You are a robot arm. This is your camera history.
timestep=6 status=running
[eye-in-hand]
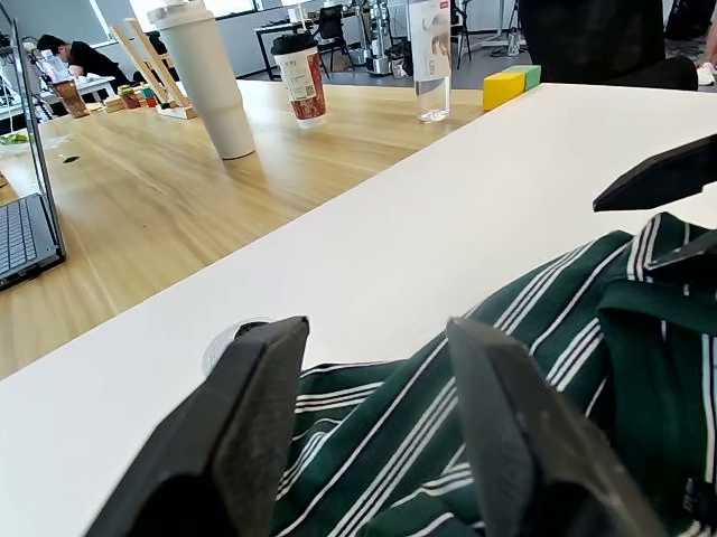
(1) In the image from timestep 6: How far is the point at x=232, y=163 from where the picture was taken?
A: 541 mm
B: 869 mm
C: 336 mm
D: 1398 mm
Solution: A
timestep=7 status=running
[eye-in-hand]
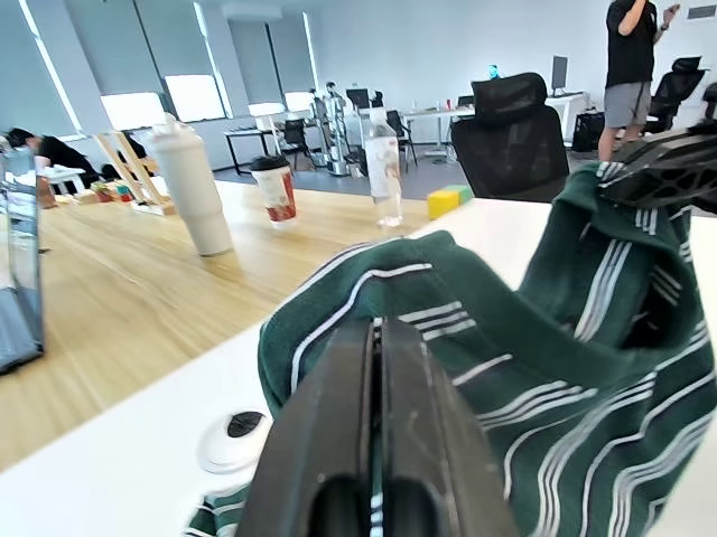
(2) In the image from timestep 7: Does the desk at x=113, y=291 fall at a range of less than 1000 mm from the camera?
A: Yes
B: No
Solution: A
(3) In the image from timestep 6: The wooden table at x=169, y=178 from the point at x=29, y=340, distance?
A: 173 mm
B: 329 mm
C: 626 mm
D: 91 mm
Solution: B
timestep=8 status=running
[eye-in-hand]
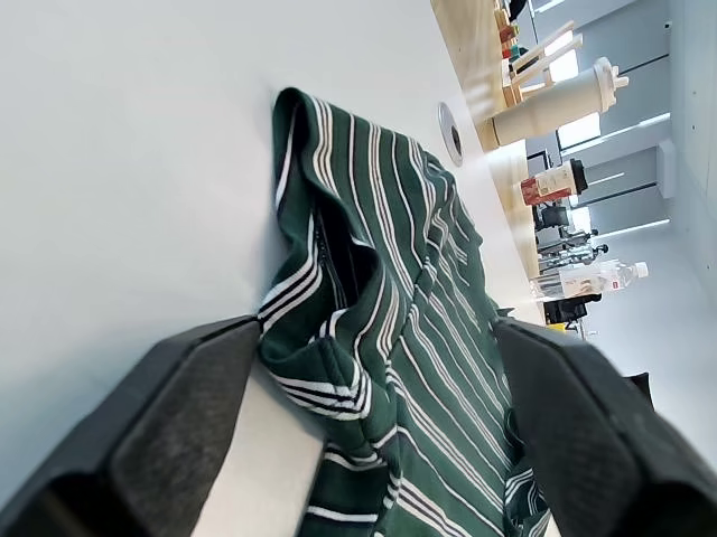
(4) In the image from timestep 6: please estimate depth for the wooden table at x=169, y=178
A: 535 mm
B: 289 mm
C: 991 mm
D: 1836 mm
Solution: A
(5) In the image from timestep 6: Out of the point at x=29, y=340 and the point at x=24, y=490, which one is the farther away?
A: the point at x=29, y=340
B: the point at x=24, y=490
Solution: A
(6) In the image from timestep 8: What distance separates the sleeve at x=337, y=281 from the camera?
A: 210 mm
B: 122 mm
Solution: B
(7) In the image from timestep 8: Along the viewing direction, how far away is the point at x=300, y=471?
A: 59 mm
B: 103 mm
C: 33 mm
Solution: B
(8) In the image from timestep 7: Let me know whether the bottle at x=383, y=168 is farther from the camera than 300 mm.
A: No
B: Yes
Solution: B
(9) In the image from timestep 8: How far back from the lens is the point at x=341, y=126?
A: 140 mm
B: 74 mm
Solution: A
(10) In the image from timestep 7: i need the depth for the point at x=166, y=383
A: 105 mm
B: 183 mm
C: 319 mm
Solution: C
